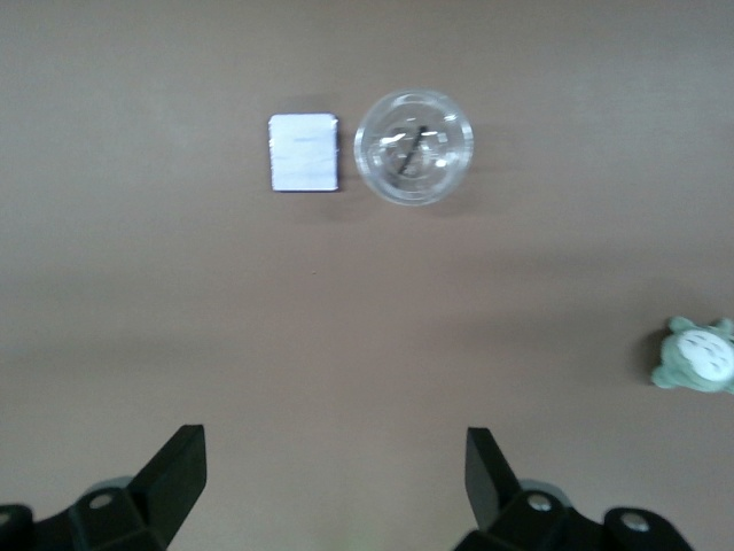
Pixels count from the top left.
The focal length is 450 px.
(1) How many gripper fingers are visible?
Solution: Two black gripper fingers are visible.
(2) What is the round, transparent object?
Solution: It looks like a clear cup or bowl with a small dark object visible in it.
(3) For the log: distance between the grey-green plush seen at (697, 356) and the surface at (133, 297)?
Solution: 69.4 cm
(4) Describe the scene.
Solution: A plain beige-grey surface is seen from above, with a pale rectangular item beside a round clear container near the top. A small green plush toy with a white patch lies at the right edge. Two black gripper fingers reach in from the bottom.
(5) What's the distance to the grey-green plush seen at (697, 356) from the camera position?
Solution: 51.5 cm
